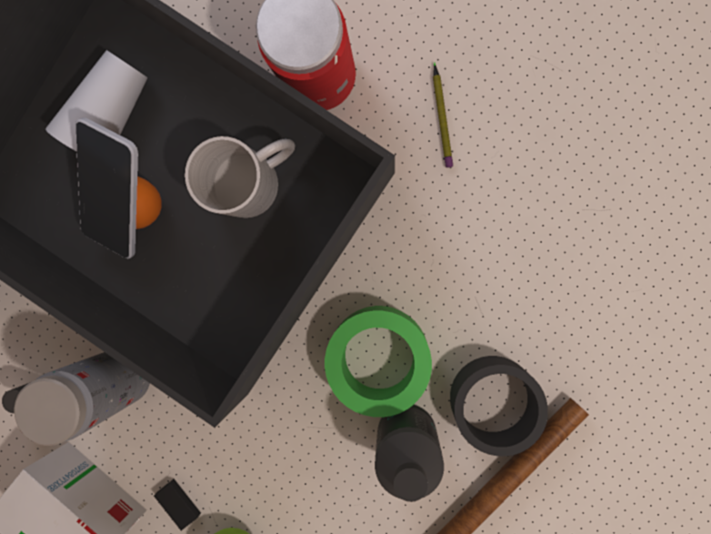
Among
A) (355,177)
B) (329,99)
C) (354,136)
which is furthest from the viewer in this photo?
(355,177)

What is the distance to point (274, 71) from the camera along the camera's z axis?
50.3 centimetres

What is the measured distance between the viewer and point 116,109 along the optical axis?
0.582 metres

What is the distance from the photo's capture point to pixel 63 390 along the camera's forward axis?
1.623 ft

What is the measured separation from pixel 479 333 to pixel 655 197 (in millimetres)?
238

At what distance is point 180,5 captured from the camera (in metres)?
0.624

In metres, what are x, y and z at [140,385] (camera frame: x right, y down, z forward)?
(-0.236, 0.130, 0.610)

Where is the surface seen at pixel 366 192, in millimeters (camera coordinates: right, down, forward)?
(10, -67, 497)

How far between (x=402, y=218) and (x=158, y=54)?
0.331 meters

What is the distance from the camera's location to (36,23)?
0.576 meters

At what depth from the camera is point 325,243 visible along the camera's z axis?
61.9cm

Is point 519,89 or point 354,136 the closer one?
point 354,136

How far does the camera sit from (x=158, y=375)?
526 millimetres

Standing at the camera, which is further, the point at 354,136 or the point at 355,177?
the point at 355,177

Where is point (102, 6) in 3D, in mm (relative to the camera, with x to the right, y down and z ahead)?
(-286, -294, 627)

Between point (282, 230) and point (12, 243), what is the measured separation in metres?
0.289

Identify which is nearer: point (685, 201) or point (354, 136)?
point (354, 136)

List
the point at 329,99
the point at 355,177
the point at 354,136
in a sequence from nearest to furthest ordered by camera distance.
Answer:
the point at 354,136 → the point at 329,99 → the point at 355,177

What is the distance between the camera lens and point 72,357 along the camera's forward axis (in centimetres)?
64.8

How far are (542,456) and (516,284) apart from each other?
18.4 cm

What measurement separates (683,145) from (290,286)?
0.451 meters

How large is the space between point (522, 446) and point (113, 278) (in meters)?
0.485

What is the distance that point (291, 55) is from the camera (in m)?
0.477
